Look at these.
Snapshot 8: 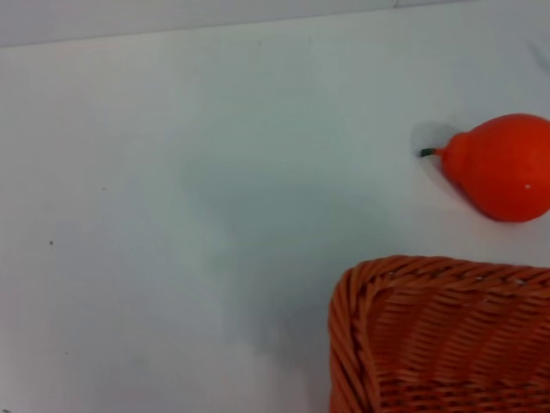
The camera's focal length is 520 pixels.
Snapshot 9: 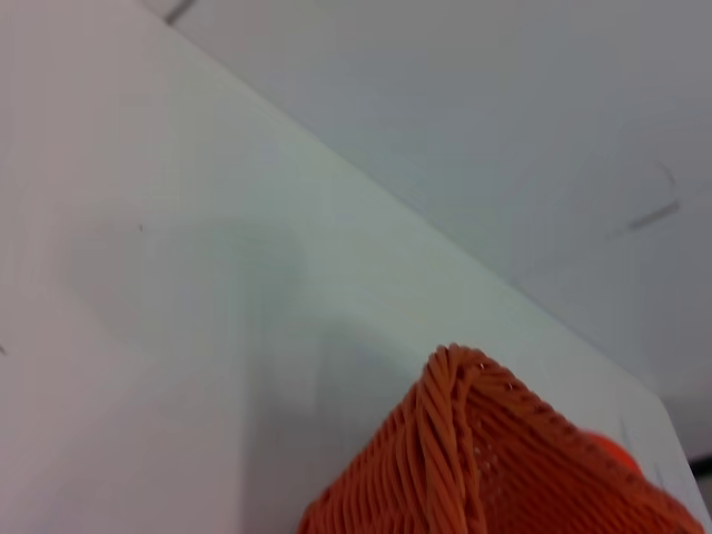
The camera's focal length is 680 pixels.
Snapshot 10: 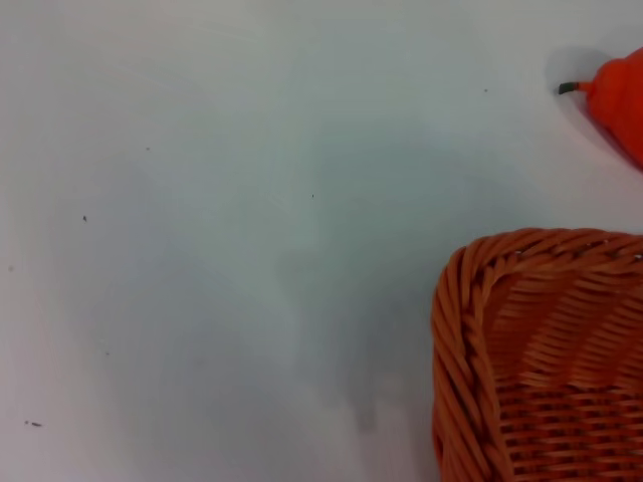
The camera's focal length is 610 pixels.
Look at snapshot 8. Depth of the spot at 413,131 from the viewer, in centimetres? 43 centimetres
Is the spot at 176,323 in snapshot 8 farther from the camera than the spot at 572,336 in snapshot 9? no
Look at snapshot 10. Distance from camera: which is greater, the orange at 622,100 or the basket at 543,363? the orange
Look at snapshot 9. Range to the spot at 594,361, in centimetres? 74 centimetres
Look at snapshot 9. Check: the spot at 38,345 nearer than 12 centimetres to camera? no
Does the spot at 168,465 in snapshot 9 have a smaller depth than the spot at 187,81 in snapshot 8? yes
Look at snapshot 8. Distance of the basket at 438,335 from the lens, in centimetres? 27 centimetres
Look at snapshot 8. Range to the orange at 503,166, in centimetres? 37 centimetres
